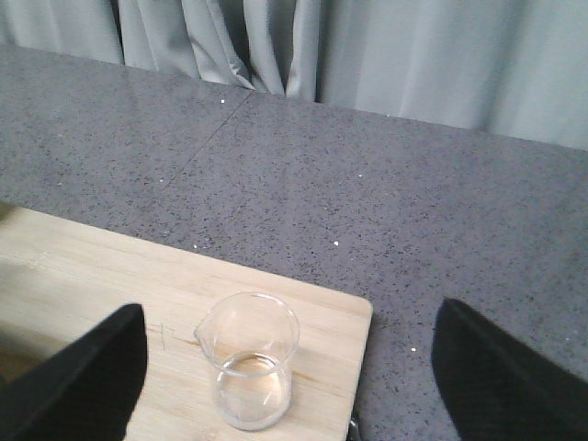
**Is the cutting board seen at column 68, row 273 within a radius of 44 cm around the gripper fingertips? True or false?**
True

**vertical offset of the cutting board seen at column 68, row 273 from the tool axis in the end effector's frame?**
Down by 8.5 cm

